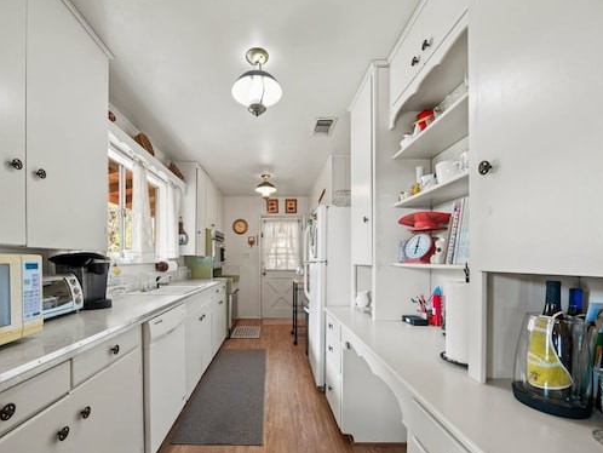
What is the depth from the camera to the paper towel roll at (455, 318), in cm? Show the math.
Edges: (456, 281), (456, 363)
Actual size across the line of sight ≈ 30.7 cm
Apparent size = 363 - 281 = 82 px
Focal length ≈ 280 px
Depth = focal length · actual size / apparent size = 280 · 30.7 / 82 = 104.8 cm
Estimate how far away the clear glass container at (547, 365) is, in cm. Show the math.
Edges: (561, 311), (561, 417)
Actual size across the line of sight ≈ 27.6 cm
Apparent size = 417 - 311 = 106 px
Depth = focal length · actual size / apparent size = 280 · 27.6 / 106 = 72.9 cm
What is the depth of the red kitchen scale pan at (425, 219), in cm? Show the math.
Edges: (398, 220), (450, 220)
Actual size across the line of sight ≈ 28.1 cm
Apparent size = 450 - 398 = 52 px
Depth = focal length · actual size / apparent size = 280 · 28.1 / 52 = 151.3 cm
